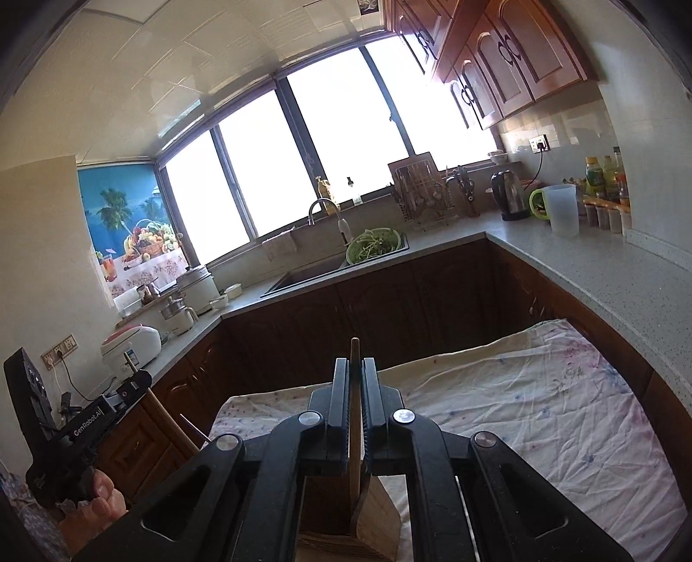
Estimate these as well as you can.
**Question:** Compute the depth of the spot at (164,331) in camera coordinates. Round it. Answer in a sentence.
**Answer:** The depth is 1.3 metres.

**Question:** How far do you reckon the spot at (452,247) is from the spot at (128,295)? Round it. Tell me briefly.
**Answer:** Straight line: 1.9 metres.

**Question:** Can you tell me which is farther away, the spot at (222,250) or the holder seen at (373,518)? Tell me briefly.
**Answer:** Probably the spot at (222,250).

**Question:** i need the depth for the spot at (128,295)
Round it. Tell me briefly.
**Answer:** Close to 1.3 metres.

**Question:** quick check: the spot at (440,386) or the spot at (264,305) closer to cam? Tell me briefly.
**Answer:** Closer: the spot at (440,386)

**Question:** What is the distance between the spot at (164,331) and the holder seen at (373,518), measured point to point? Round it. Tell me briefly.
**Answer:** Best guess: 1.7 metres.

**Question:** Of the spot at (452,247) and the spot at (459,165), which has the smaller depth? Answer in a sentence.
**Answer:** The closer one is the spot at (452,247).

